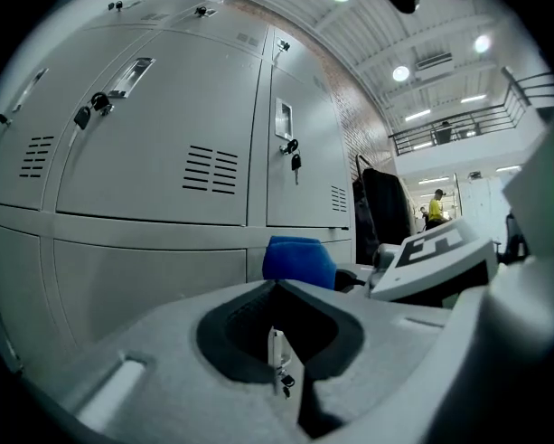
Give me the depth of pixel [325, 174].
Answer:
29.9 centimetres.
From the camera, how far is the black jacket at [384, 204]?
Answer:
85.6 centimetres.
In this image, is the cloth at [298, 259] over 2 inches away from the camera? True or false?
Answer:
True.
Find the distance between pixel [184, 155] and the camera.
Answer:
14.2 centimetres.
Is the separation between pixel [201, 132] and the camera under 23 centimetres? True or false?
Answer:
True.
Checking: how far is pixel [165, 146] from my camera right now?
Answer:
12.8 centimetres.
